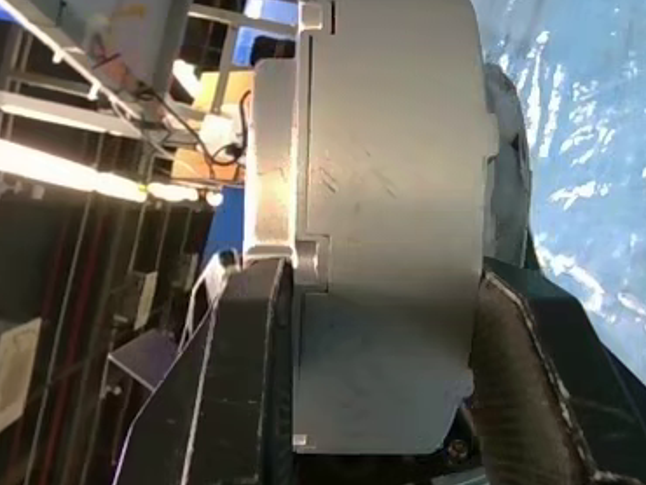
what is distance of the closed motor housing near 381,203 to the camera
9.0 cm
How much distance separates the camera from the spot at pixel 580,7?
38.3 cm
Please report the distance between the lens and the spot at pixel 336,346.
9.4 cm
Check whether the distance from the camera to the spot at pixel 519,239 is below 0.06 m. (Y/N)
N
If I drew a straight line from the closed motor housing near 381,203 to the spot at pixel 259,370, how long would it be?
3.0 cm
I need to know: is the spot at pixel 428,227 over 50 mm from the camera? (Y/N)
Y
